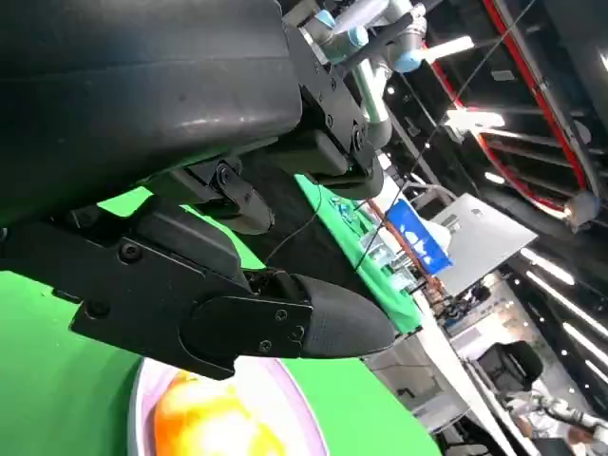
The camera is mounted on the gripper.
- If I'm looking through this camera, how far away is the spot at pixel (247, 376)?
- ~0.33 metres
- If I'm looking through this camera, how far away is the spot at pixel (509, 229)?
- ~1.35 metres
- If I'm looking through this camera, how far away is the spot at pixel (572, 352)?
- ~4.96 metres
- If I'm looking through this camera, how far away is the spot at pixel (462, 188)?
- ~6.06 metres
